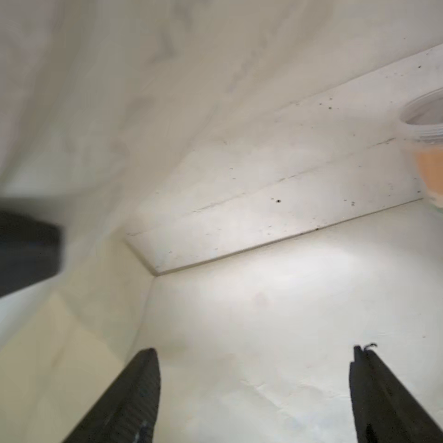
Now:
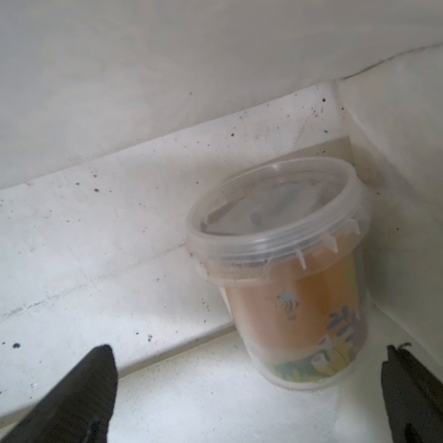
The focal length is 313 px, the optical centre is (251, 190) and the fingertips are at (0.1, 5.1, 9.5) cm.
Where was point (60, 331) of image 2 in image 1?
[302, 194]
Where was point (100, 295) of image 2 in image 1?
[326, 174]
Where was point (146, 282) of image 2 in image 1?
[353, 168]
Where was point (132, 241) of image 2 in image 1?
[347, 141]
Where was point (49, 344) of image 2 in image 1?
[295, 202]
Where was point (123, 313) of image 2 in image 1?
[337, 186]
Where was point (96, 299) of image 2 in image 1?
[323, 176]
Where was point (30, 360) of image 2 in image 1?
[285, 210]
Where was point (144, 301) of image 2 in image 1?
[350, 180]
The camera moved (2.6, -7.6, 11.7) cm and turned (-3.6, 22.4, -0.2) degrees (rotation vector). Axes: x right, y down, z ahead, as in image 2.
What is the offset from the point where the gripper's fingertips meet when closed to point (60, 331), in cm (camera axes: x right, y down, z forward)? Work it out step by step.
Match in image 1: (302, 194)
Lens distortion: small
With the camera's turn undone = (302, 194) rotated by (3.6, -22.4, 0.2) degrees = (178, 174)
Shift in y = 174 - 331 = -157 px
Pixels from centre = 174 - 190 = -16 px
Depth = (focal length × move down - pixels from centre × move ahead) / shift = (313 × (-7.6) - (-16) × 11.7) / (-157) = (-2378.8 - (-187.2)) / (-157) = -2191.6 / (-157) = 14.0 cm
Right of the camera ≈ -8.6 cm
Down from the camera ≈ 5.9 cm
Offset = (right, down, depth) - fingertips = (-8.6, 5.9, 14.0) - (0.1, 5.1, 9.5) = (-8.7, 0.8, 4.5) cm
Would closing now pinch that exact spot? no
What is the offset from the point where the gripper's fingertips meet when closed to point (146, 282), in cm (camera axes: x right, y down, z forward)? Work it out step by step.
Match in image 1: (353, 168)
Lens distortion: small
With the camera's turn undone = (353, 168) rotated by (3.6, -22.4, 0.2) degrees = (227, 150)
Shift in y = 150 - 282 = -132 px
Pixels from centre = 150 - 190 = -40 px
Depth = (focal length × move down - pixels from centre × move ahead) / shift = (313 × (-7.6) - (-40) × 11.7) / (-132) = (-2378.8 - (-468)) / (-132) = -1910.8 / (-132) = 14.5 cm
Right of the camera ≈ -4.9 cm
Down from the camera ≈ 4.0 cm
Offset = (right, down, depth) - fingertips = (-4.9, 4.0, 14.5) - (0.1, 5.1, 9.5) = (-5.0, -1.1, 5.0) cm
Would closing now pinch that exact spot? no
